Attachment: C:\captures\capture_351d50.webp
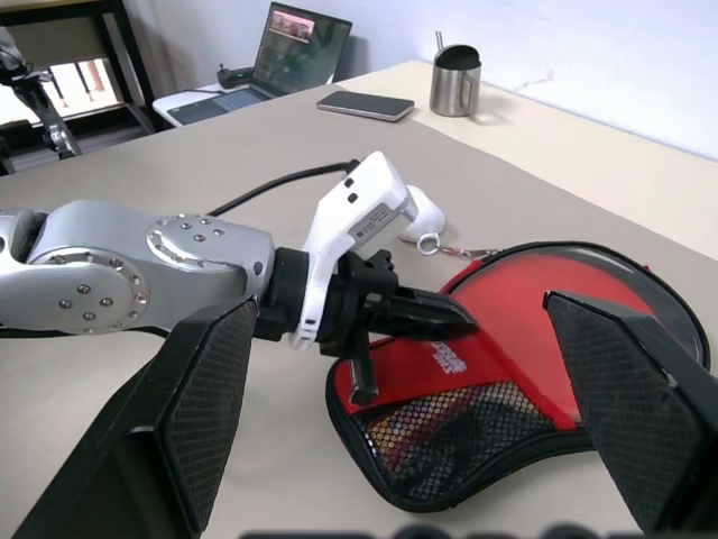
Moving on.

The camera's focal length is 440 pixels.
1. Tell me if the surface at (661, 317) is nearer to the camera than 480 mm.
Yes.
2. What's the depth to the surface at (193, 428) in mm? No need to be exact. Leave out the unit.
68
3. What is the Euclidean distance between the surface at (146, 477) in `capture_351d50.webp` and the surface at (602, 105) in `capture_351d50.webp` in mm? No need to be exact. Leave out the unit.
735
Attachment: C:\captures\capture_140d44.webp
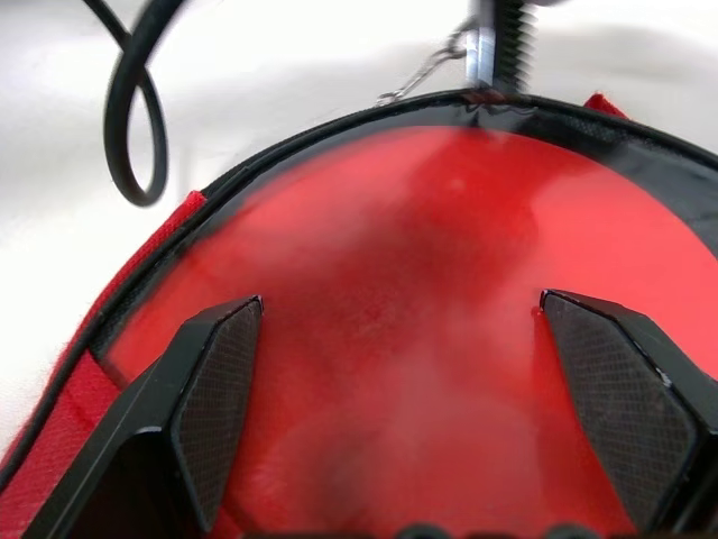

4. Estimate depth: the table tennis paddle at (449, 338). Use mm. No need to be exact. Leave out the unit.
103
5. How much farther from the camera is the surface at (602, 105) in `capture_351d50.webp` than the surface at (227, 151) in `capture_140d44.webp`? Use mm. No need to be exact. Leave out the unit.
457
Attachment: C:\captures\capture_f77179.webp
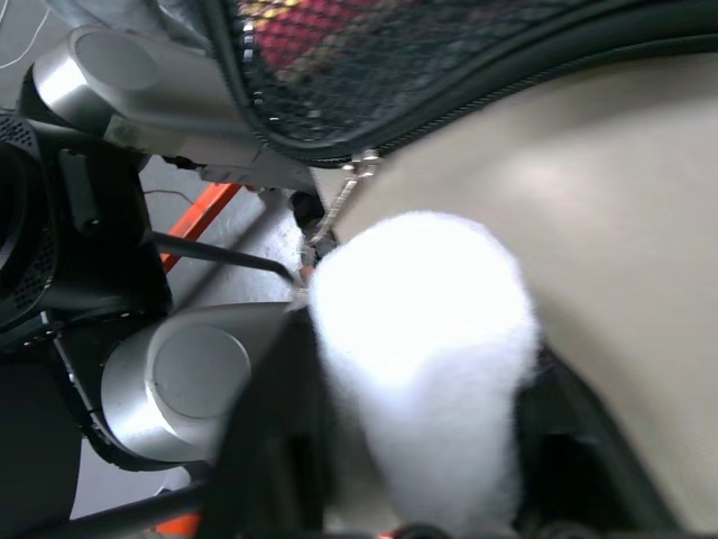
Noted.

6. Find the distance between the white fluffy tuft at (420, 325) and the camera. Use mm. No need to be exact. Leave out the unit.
65
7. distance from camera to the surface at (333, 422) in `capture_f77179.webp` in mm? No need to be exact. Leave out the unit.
70
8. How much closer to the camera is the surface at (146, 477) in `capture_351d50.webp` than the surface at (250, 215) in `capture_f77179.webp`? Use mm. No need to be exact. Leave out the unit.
918
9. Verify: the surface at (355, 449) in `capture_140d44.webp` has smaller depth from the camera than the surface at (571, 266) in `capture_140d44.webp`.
Yes.
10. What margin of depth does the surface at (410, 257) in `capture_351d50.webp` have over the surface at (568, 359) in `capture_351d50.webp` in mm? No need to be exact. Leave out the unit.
317
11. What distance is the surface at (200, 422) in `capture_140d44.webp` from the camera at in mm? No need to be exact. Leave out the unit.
67
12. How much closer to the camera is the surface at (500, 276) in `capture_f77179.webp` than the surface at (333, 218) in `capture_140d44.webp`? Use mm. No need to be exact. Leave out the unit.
55
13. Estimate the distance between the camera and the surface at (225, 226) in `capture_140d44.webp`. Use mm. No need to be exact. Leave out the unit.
124
